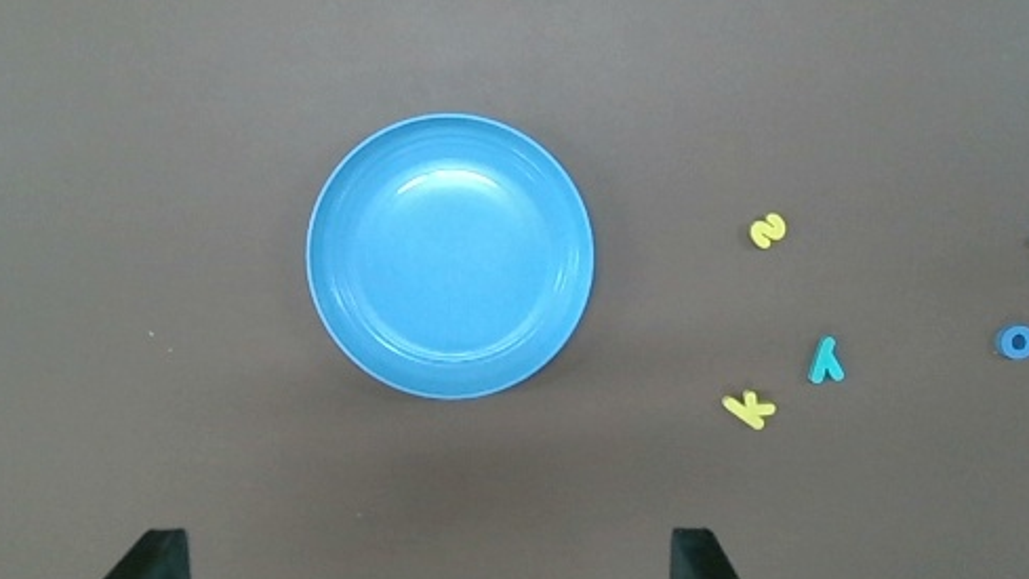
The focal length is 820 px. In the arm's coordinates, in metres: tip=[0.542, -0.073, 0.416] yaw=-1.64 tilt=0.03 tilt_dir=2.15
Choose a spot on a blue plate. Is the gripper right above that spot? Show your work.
Blue plate: pixel (451, 245)
Going straight down, the gripper lands at: (486, 262)
Gap right in the picture ≈ -0.025 m
Gap up in the picture ≈ 0.012 m
Picture right, in the arm's axes = (cos(yaw), sin(yaw)) = (cos(-1.64), sin(-1.64)) = (-0.069, -0.998)
Picture up, in the arm's axes = (-sin(yaw), cos(yaw)) = (0.998, -0.069)
Move = gap right × picture right + gap up × picture up = -0.025 × (-0.069, -0.998) + 0.012 × (0.998, -0.069) = (0.014, 0.024) m
Goal = tip + move = (0.542, -0.073) + (0.014, 0.024) = (0.556, -0.049) m
Distance to move = √(0.014² + 0.024²) = 0.028 m
Lined up (within 0.02 m)? 0.028 ≥ 0.02, so no
